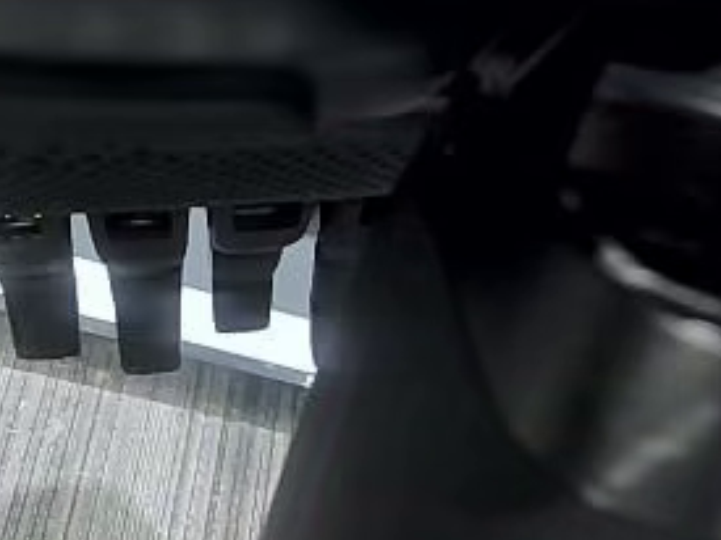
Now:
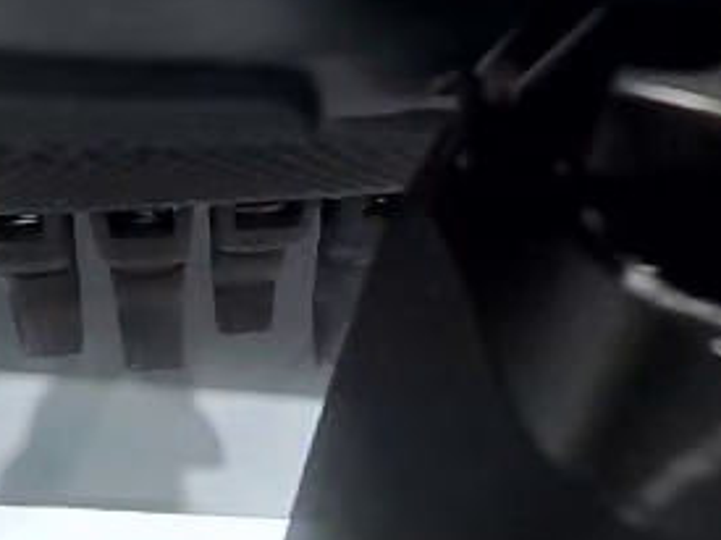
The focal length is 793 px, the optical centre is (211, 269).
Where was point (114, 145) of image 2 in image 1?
on the gripper
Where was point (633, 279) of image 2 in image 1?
on the gripper
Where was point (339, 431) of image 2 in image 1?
on the gripper
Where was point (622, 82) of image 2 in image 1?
on the gripper
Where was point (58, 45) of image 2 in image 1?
on the gripper
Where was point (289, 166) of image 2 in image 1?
on the gripper
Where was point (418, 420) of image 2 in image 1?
on the gripper
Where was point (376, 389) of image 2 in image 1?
on the gripper
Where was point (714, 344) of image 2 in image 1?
on the gripper
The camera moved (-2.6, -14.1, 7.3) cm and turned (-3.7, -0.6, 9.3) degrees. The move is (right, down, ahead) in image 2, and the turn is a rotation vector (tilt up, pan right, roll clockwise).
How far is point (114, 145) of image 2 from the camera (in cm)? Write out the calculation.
Match in image 1: it moves with the camera, so can't triangulate
Depth by eye ~ 7.8 cm
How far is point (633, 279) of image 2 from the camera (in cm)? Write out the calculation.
Match in image 1: it moves with the camera, so can't triangulate
Depth by eye ~ 4.9 cm
